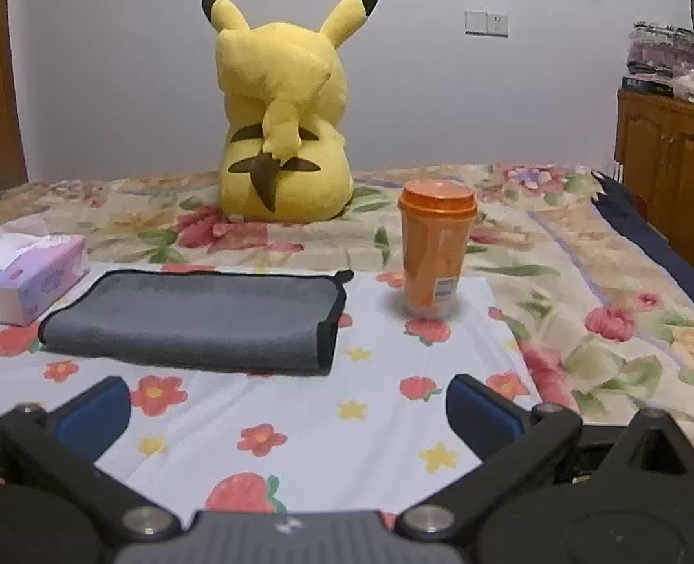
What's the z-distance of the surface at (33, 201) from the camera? 0.88 metres.
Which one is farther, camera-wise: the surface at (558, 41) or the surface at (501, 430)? The surface at (558, 41).
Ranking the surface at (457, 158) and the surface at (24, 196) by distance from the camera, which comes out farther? The surface at (457, 158).
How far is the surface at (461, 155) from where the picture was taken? 1.78 metres.
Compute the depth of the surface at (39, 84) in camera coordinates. 1.62 metres.
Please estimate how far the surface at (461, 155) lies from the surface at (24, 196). 1.50 metres.
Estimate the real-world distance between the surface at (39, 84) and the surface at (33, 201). 1.18 metres.
